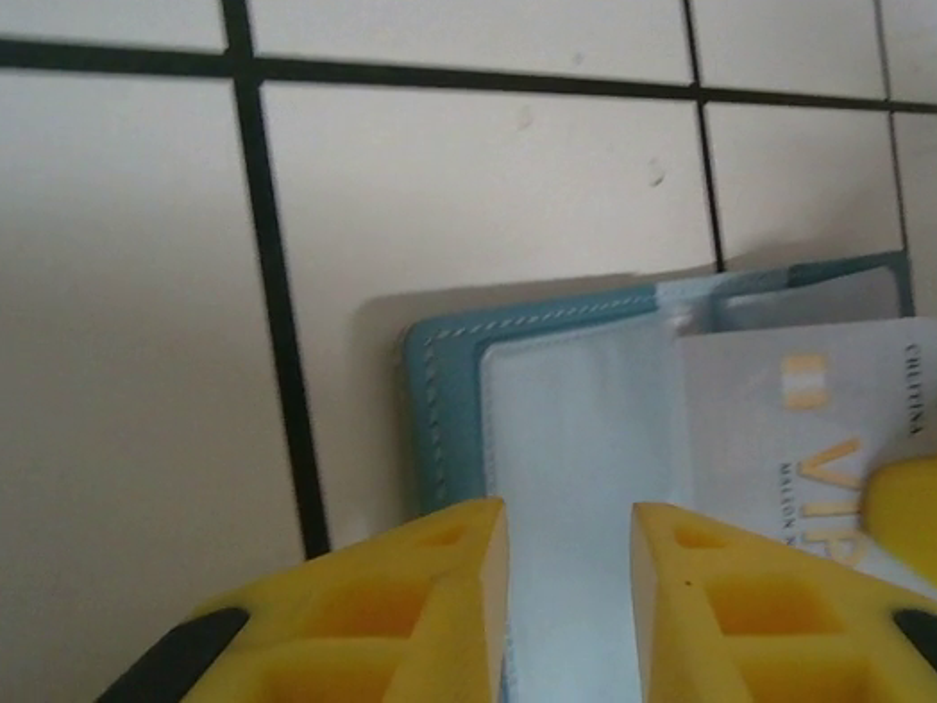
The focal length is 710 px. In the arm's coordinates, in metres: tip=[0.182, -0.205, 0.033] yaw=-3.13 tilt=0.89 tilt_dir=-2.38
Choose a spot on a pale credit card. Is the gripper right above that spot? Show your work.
Pale credit card: at (801, 426)
Where the gripper would land: (467, 506)
Error right in the picture ~ 0.067 m
Error up in the picture ~ 0.009 m
Picture right, in the arm's axes = (cos(yaw), sin(yaw)) = (cos(-3.13), sin(-3.13)) = (-1.000, -0.012)
Picture up, in the arm's axes = (-sin(yaw), cos(yaw)) = (0.012, -1.000)
Move = error right * picture right + error up * picture up = 0.067 * (-1.000, -0.012) + 0.009 * (0.012, -1.000) = (-0.067, -0.010) m
New position = tip + move = (0.182, -0.205) + (-0.067, -0.010) = (0.115, -0.215) m
Distance to move = sqrt((-0.067)**2 + (-0.010)**2) = 0.068 m
Lined up (within 0.02 m)? 0.068 >= 0.02, so no
